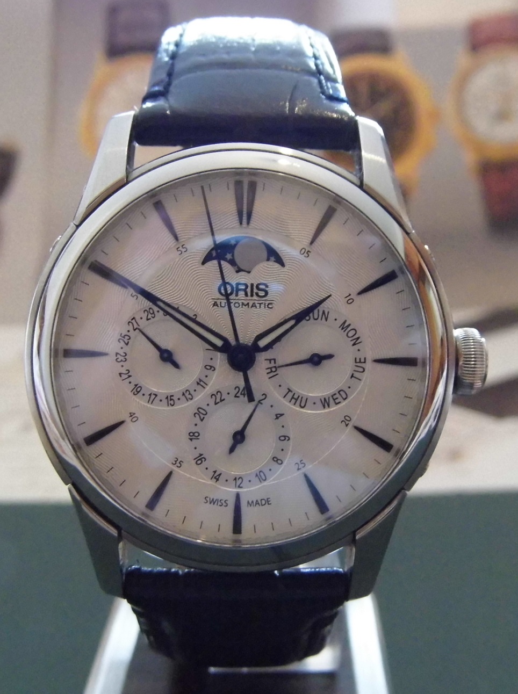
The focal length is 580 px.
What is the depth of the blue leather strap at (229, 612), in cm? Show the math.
Edge pixels: (245, 16), (237, 667)
Physical span ≈ 9.0 cm
Span in the image = √((245 − 237)² + (667 − 16)²) = 651 px
Distance = focal length × physical span / span in the image = 580 × 9.0 / 651 = 8.0 cm
